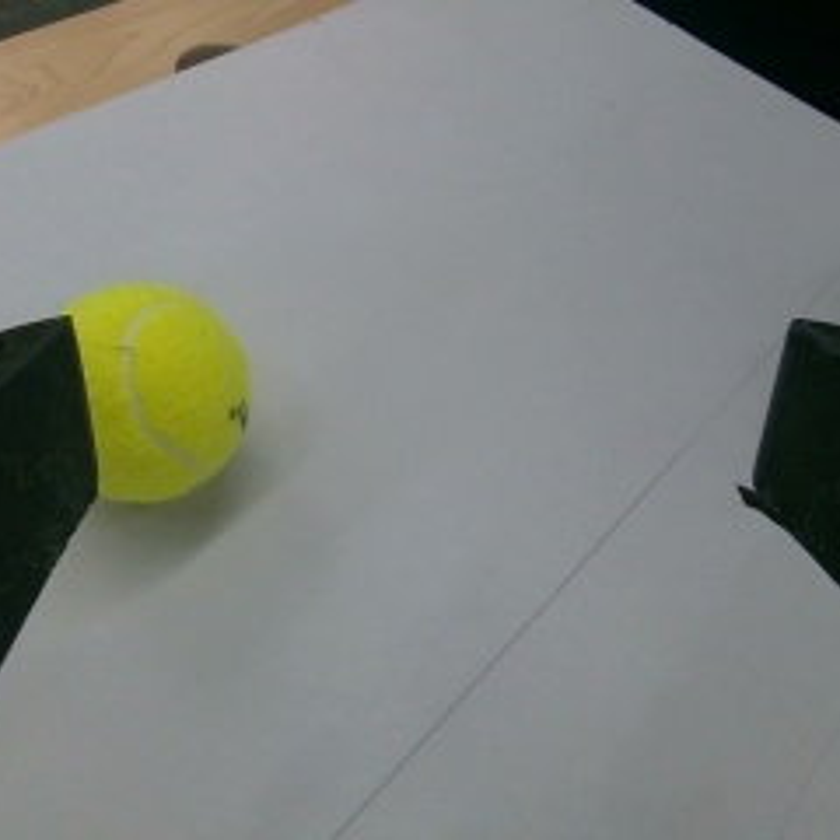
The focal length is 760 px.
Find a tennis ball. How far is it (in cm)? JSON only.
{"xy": [162, 362], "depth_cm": 20.7}
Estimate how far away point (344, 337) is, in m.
0.296
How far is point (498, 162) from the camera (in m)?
0.379
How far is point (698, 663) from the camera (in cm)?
24.4
